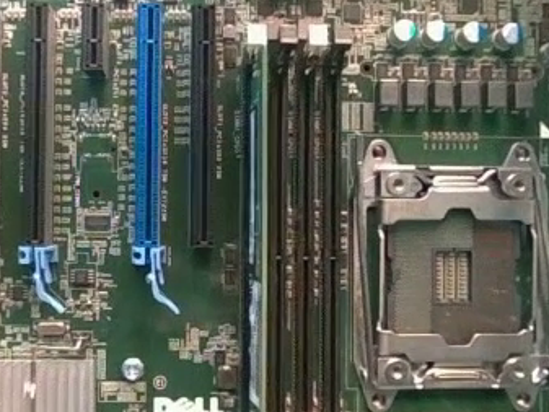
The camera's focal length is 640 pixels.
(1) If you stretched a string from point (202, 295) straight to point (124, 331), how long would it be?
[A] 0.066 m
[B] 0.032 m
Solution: B
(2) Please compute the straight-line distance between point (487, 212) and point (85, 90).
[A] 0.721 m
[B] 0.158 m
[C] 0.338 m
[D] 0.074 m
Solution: B
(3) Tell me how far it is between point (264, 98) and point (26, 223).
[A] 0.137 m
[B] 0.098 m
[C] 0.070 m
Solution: B
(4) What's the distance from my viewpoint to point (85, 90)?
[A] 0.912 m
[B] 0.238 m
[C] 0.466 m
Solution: B
